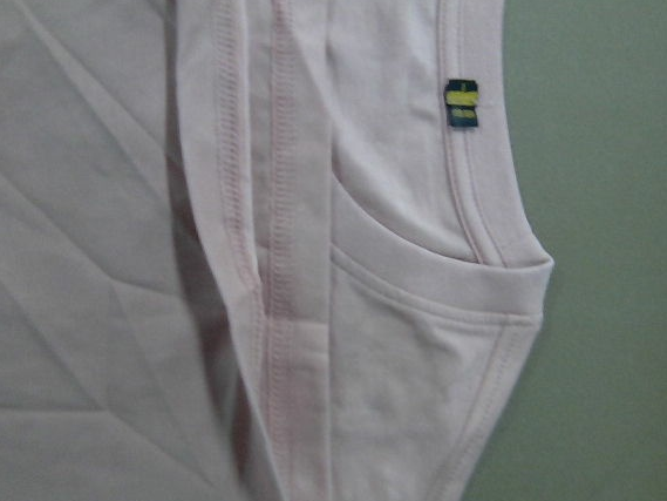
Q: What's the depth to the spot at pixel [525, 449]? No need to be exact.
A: 8 in
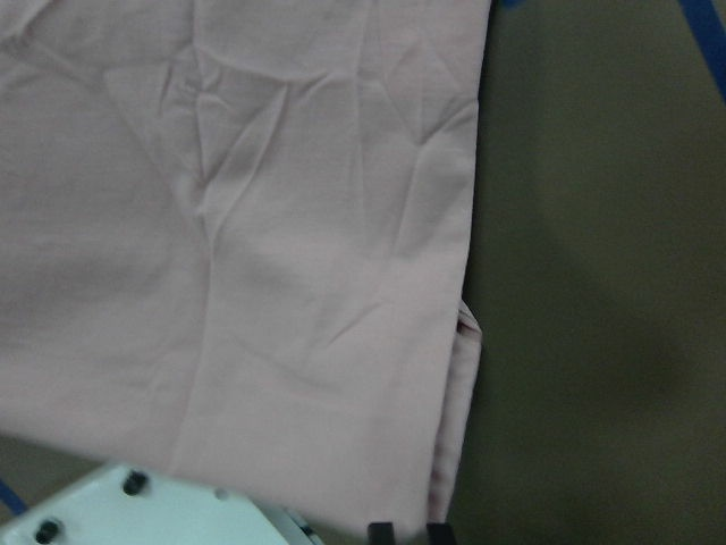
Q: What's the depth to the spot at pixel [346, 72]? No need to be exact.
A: 8 in
